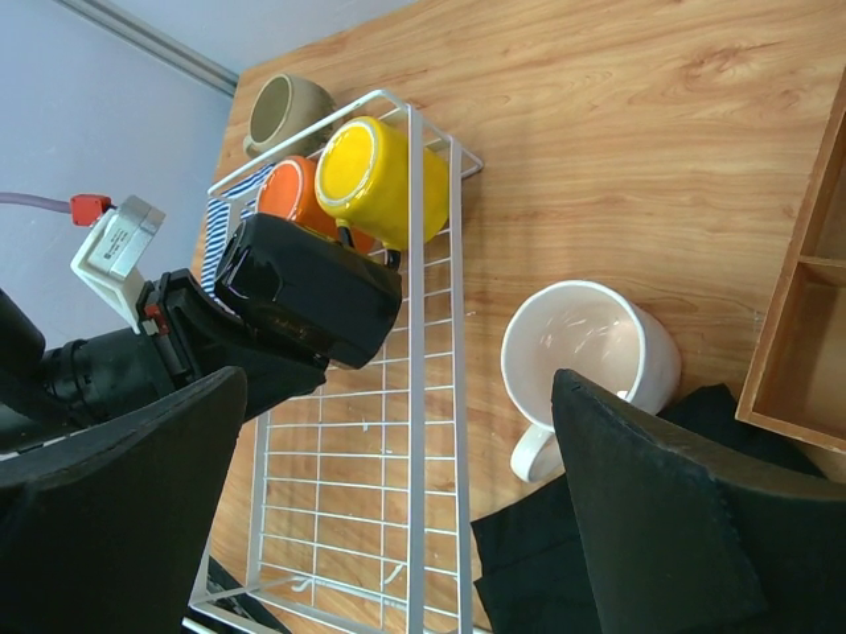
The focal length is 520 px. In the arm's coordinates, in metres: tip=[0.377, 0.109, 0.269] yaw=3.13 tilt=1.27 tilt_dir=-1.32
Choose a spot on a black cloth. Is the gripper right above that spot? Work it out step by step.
Black cloth: at (536, 588)
Going straight down, the gripper lands at: (653, 433)
Error right in the picture ≈ -0.080 m
Error up in the picture ≈ -0.098 m
Picture right, in the arm's axes = (cos(yaw), sin(yaw)) = (cos(3.13), sin(3.13)) = (-1.000, 0.012)
Picture up, in the arm's axes = (-sin(yaw), cos(yaw)) = (-0.012, -1.000)
Move = error right × picture right + error up × picture up = -0.080 × (-1.000, 0.012) + (-0.098) × (-0.012, -1.000) = (0.081, 0.097) m
New position = tip + move = (0.377, 0.109) + (0.081, 0.097) = (0.458, 0.206) m
Length of the move = √(0.081² + 0.097²) = 0.126 m
Lined up (within 0.02 m)? 0.126 ≥ 0.02, so no
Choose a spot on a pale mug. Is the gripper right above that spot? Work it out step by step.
Pale mug: at (579, 326)
Going straight down, the gripper lands at: (653, 433)
Error right in the picture ≈ -0.033 m
Error up in the picture ≈ 0.073 m
Picture right, in the arm's axes = (cos(yaw), sin(yaw)) = (cos(3.13), sin(3.13)) = (-1.000, 0.012)
Picture up, in the arm's axes = (-sin(yaw), cos(yaw)) = (-0.012, -1.000)
Move = error right × picture right + error up × picture up = -0.033 × (-1.000, 0.012) + 0.073 × (-0.012, -1.000) = (0.032, -0.073) m
New position = tip + move = (0.377, 0.109) + (0.032, -0.073) = (0.409, 0.036) m
Length of the move = √(0.032² + (-0.073)²) = 0.080 m
Lined up (within 0.02 m)? 0.080 ≥ 0.02, so no
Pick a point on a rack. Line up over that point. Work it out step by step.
Rack: at (360, 548)
Going straight down, the gripper lands at: (653, 433)
Error right in the picture ≈ -0.278 m
Error up in the picture ≈ -0.093 m
Picture right, in the arm's axes = (cos(yaw), sin(yaw)) = (cos(3.13), sin(3.13)) = (-1.000, 0.012)
Picture up, in the arm's axes = (-sin(yaw), cos(yaw)) = (-0.012, -1.000)
Move = error right × picture right + error up × picture up = -0.278 × (-1.000, 0.012) + (-0.093) × (-0.012, -1.000) = (0.279, 0.090) m
New position = tip + move = (0.377, 0.109) + (0.279, 0.090) = (0.656, 0.199) m
Length of the move = √(0.279² + 0.090²) = 0.293 m
Lined up before moving (within 0.02 m)? 0.293 ≥ 0.02, so no
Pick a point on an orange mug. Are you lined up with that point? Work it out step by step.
Orange mug: at (286, 194)
Going straight down, the gripper lands at: (653, 433)
Error right in the picture ≈ -0.239 m
Error up in the picture ≈ 0.204 m
Picture right, in the arm's axes = (cos(yaw), sin(yaw)) = (cos(3.13), sin(3.13)) = (-1.000, 0.012)
Picture up, in the arm's axes = (-sin(yaw), cos(yaw)) = (-0.012, -1.000)
Move = error right × picture right + error up × picture up = -0.239 × (-1.000, 0.012) + 0.204 × (-0.012, -1.000) = (0.237, -0.207) m
New position = tip + move = (0.377, 0.109) + (0.237, -0.207) = (0.614, -0.098) m
Length of the move = √(0.237² + (-0.207)²) = 0.315 m
Lined up (within 0.02 m)? 0.315 ≥ 0.02, so no
